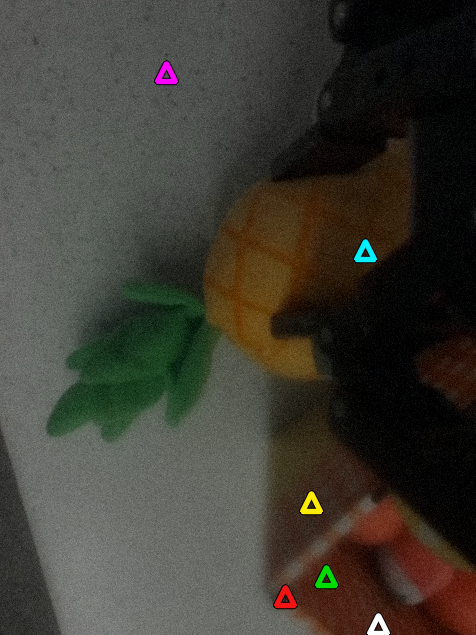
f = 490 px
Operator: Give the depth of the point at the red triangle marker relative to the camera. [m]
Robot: 0.153
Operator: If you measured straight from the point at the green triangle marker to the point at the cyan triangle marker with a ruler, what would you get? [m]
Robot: 0.125
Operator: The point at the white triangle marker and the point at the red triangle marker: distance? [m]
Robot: 0.070
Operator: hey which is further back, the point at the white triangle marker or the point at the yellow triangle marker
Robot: point at the white triangle marker
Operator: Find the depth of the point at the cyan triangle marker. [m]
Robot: 0.148
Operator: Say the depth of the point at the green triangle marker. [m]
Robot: 0.182
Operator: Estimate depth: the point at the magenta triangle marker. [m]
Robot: 0.191
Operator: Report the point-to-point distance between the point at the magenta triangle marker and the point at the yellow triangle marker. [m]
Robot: 0.170
